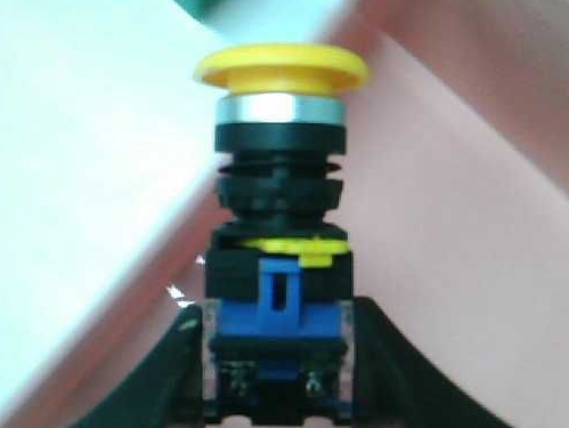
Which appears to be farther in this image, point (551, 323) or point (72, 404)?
point (551, 323)

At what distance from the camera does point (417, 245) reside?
30.9 centimetres

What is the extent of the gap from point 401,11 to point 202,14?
10.4cm

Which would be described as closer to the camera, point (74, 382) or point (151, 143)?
point (74, 382)

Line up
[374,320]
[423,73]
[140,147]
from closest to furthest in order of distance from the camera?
[374,320] < [140,147] < [423,73]

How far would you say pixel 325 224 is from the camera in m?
0.106

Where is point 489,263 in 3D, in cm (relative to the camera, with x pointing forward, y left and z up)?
(31.5, -11.3, -2.7)

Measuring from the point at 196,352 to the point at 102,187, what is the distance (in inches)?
8.29

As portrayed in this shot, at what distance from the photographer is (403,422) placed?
2.90 inches

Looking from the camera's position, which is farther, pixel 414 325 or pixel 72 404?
pixel 414 325

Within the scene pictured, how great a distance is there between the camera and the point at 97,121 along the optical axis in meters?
0.290

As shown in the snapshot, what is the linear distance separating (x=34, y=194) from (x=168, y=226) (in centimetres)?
11.8

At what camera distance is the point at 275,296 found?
0.100 meters

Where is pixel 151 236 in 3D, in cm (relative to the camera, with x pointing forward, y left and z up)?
(19.9, 4.7, -0.8)

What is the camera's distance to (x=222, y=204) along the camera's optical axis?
0.352 feet

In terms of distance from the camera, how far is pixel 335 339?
9.7 cm

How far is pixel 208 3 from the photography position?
0.958 ft

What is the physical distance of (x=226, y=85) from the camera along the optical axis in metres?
0.110

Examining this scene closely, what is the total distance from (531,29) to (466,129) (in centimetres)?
8.5

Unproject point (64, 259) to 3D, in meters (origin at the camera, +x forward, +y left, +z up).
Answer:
(0.282, 0.111, -0.023)

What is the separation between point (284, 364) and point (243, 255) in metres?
0.020

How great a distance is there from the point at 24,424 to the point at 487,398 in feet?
0.748

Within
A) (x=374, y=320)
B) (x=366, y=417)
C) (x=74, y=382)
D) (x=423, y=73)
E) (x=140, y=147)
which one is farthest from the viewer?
(x=423, y=73)
